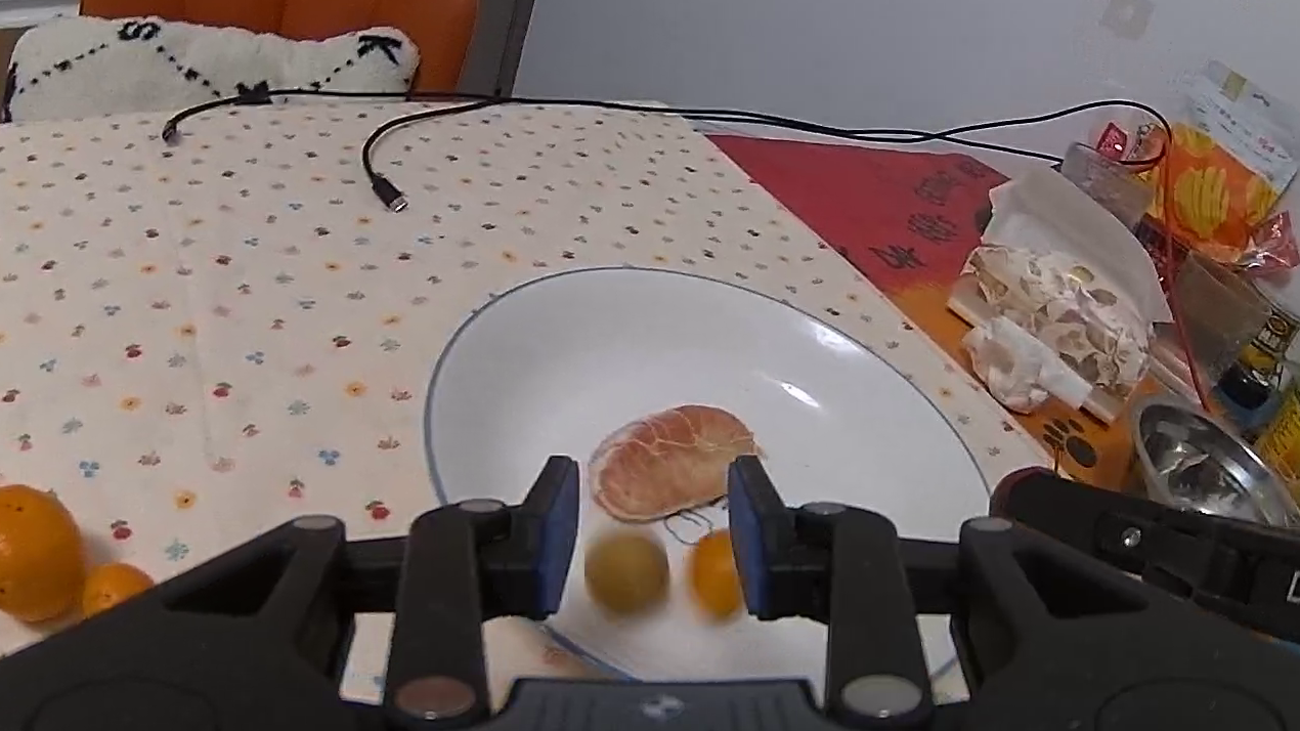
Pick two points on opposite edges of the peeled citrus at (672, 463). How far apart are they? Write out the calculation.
Actual span ≈ 3.7 cm
Edge pixels: (656, 412), (687, 510)
Apparent span = √((687 - 656)² + (510 - 412)²) = 103 px
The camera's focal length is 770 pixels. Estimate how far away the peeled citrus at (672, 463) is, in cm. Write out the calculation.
Distance = focal length · actual span / apparent span = 770 · 3.7 / 103 = 27.7 cm
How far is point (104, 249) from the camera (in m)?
0.287
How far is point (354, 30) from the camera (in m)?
0.786
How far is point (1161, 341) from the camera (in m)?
0.516
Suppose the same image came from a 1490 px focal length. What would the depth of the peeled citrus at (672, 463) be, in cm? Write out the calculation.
Distance = focal length · actual span / apparent span = 1490 · 3.7 / 103 = 53.5 cm
